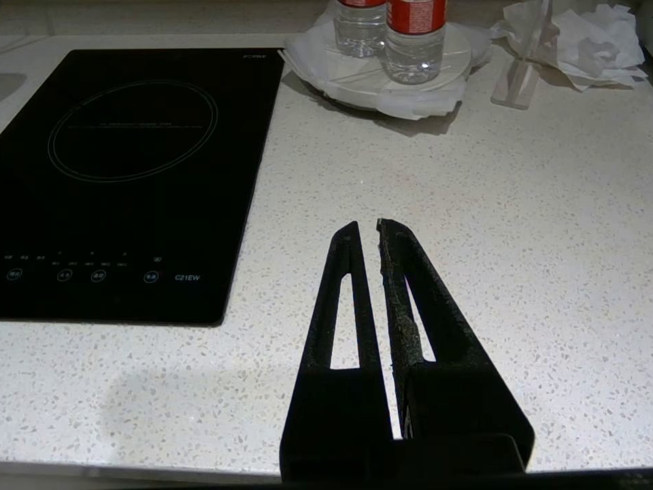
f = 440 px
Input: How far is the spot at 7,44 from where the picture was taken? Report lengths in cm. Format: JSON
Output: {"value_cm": 65.2}
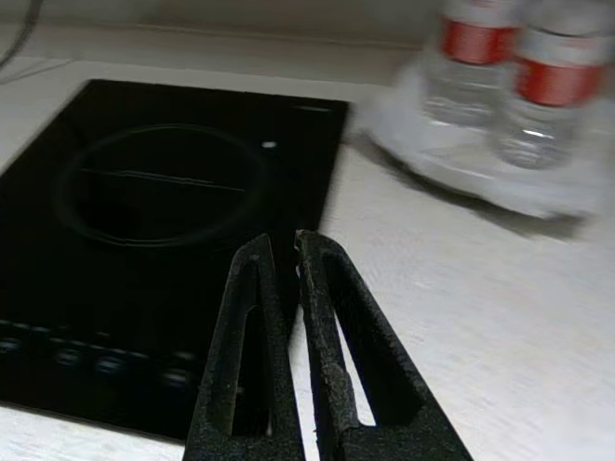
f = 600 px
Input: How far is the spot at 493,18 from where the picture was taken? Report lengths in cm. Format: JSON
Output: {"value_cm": 51.7}
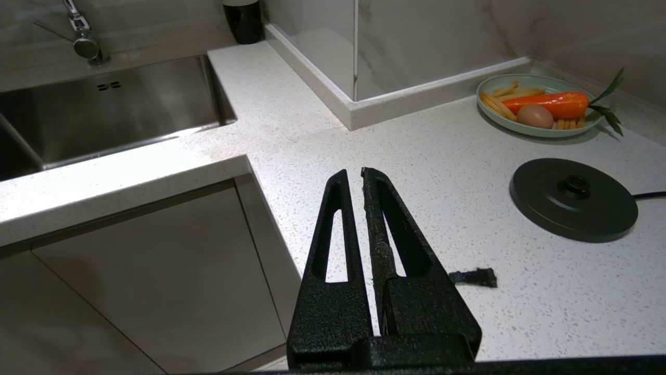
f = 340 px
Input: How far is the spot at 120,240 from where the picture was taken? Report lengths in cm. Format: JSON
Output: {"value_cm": 54.6}
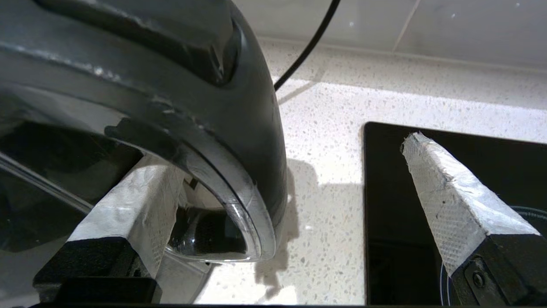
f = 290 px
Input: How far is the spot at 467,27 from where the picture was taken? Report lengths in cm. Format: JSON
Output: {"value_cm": 27.9}
